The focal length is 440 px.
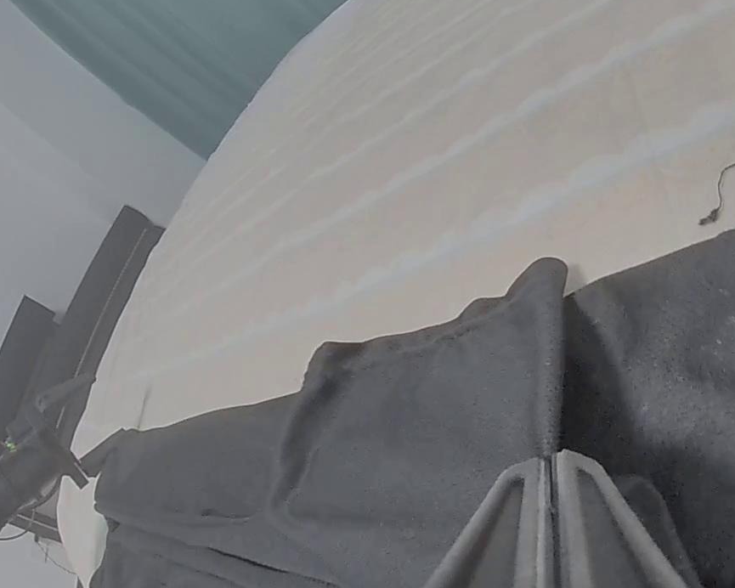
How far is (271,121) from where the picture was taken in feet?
2.699

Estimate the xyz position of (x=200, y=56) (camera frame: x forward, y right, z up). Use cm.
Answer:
(207.5, -89.6, 111.3)

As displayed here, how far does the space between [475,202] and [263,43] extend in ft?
6.832

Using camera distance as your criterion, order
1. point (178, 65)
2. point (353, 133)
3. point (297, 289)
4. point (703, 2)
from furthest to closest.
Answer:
1. point (178, 65)
2. point (353, 133)
3. point (297, 289)
4. point (703, 2)

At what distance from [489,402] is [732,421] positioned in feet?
0.245

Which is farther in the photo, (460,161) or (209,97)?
(209,97)

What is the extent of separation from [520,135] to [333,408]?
0.166 metres

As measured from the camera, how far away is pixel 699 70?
13.7 cm

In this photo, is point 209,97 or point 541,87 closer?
point 541,87

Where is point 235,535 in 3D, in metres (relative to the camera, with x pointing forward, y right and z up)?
(0.224, -0.073, -0.121)

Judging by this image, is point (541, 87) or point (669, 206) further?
point (541, 87)

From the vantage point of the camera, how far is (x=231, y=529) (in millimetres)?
229

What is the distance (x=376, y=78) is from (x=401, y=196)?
0.830 ft

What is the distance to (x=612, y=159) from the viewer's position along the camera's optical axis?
0.520ft

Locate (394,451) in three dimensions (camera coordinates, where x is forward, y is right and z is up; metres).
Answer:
(0.165, 0.008, -0.058)

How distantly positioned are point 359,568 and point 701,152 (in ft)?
0.656

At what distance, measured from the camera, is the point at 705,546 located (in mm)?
72

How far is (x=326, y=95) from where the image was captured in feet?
1.979

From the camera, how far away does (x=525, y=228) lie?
0.182 meters

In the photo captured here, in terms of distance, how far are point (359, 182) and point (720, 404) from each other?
0.303 m

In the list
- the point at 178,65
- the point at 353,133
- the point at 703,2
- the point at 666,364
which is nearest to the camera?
the point at 666,364

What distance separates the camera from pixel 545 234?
6.76 inches

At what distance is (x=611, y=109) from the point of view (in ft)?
0.560
